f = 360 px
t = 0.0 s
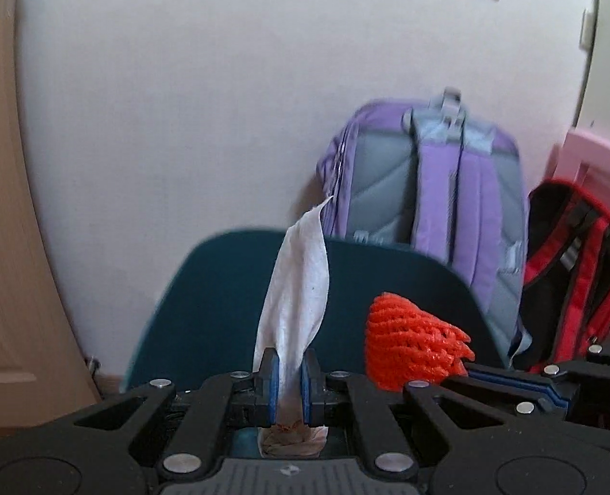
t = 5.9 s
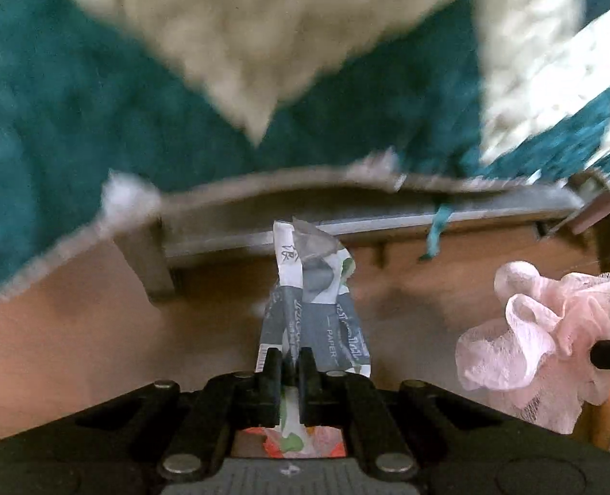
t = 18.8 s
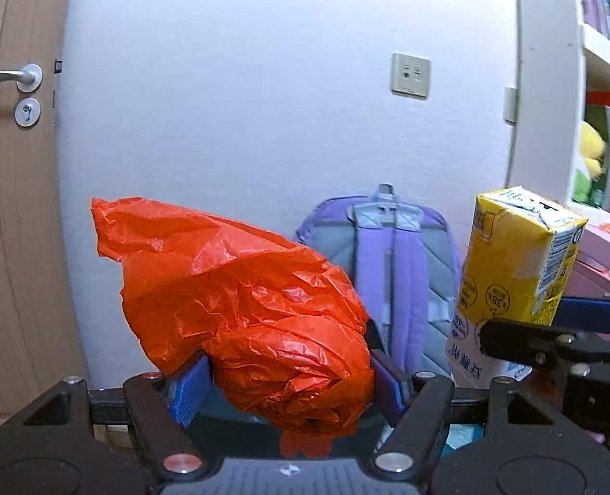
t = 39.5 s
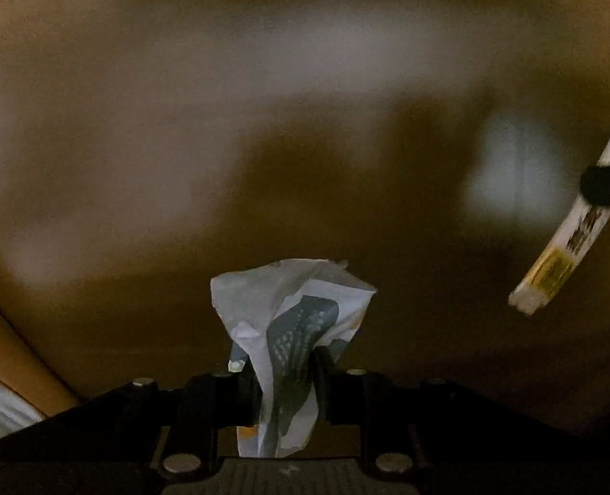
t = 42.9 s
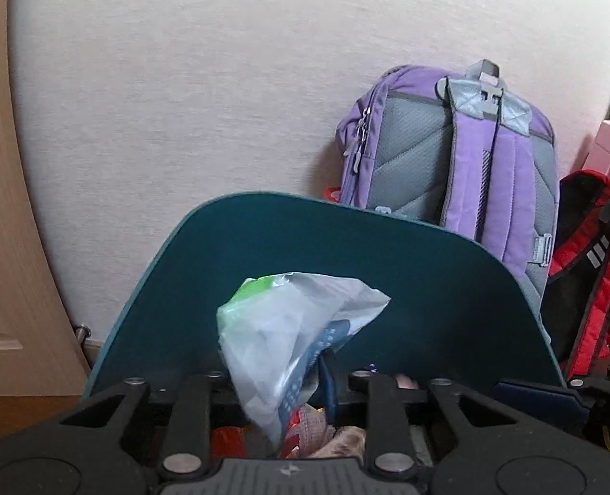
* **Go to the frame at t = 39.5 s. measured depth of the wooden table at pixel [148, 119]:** 17.4 centimetres
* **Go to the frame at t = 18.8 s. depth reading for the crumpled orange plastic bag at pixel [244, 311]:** 13.4 centimetres
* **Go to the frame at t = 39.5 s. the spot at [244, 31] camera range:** 16.5 centimetres
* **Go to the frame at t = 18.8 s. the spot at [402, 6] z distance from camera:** 59.3 centimetres
